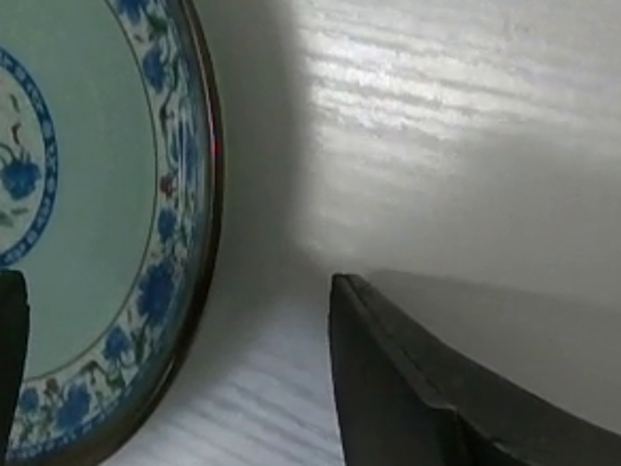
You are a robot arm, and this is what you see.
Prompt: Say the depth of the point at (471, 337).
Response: approximately 145mm

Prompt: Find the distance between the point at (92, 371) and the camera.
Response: approximately 174mm

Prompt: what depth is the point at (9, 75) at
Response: approximately 174mm

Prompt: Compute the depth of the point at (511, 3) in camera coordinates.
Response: approximately 133mm

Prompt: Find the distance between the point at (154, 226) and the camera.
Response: approximately 163mm

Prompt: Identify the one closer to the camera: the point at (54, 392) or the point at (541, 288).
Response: the point at (541, 288)

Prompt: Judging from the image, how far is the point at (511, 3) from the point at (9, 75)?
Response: approximately 105mm

